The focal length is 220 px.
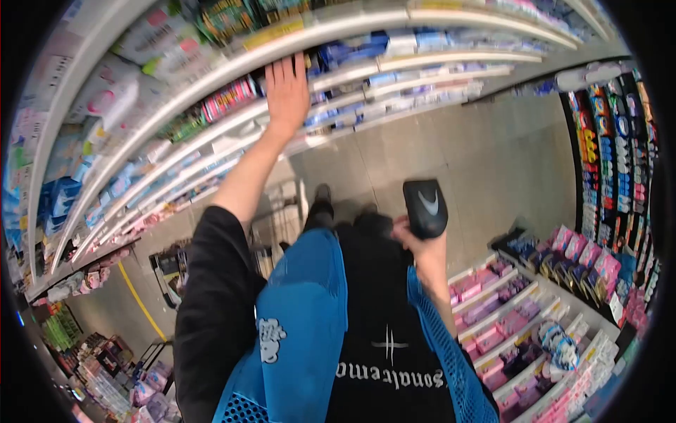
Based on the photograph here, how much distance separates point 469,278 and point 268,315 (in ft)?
5.62

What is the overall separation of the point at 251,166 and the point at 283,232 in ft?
4.00

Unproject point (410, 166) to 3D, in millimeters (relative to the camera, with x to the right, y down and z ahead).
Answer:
(517, -300, 1441)

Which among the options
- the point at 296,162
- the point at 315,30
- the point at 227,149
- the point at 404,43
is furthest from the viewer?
the point at 296,162

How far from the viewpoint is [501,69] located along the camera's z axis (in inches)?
26.65

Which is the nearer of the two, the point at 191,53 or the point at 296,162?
the point at 191,53

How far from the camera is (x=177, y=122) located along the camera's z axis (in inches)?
13.35

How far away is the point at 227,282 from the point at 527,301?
64.58 inches

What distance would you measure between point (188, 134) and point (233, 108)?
0.14 metres

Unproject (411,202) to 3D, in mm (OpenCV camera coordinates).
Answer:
(116, -11, 322)

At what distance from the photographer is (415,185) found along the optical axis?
32.6cm

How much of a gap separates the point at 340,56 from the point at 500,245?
196.5 centimetres

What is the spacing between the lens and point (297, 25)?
0.736 ft

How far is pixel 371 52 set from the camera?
395 millimetres

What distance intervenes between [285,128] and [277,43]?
0.509 ft

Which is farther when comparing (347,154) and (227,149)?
(347,154)

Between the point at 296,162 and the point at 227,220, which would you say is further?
the point at 296,162

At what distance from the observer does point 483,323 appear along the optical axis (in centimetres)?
101.1

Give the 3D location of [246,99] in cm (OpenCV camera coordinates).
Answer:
(-19.1, -23.5, 39.7)

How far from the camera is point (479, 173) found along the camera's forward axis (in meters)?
1.50

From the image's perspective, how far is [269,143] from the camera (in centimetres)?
34.5

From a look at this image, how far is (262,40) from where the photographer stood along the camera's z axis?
23.1 cm

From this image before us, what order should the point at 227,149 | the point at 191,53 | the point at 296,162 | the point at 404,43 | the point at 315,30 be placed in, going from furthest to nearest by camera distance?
the point at 296,162 → the point at 227,149 → the point at 404,43 → the point at 315,30 → the point at 191,53
